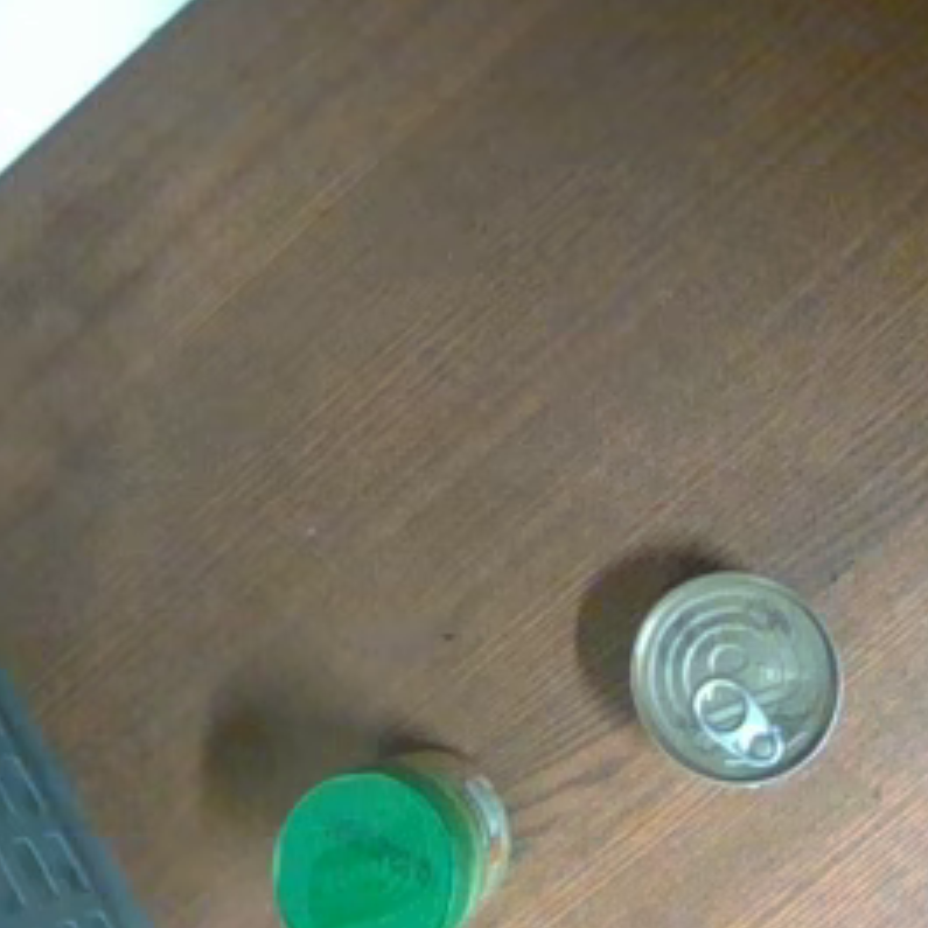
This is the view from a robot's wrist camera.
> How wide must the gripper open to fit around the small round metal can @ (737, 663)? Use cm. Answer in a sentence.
From the image, the width of the small round metal can @ (737, 663) is estimated at 7.4 centimetres.
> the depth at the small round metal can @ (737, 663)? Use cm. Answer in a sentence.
The estimated depth of the small round metal can @ (737, 663) from the camera is 41.7 centimetres.
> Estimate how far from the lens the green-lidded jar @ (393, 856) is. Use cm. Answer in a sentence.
From where the picture was taken, the green-lidded jar @ (393, 856) is about 37.9 centimetres away.
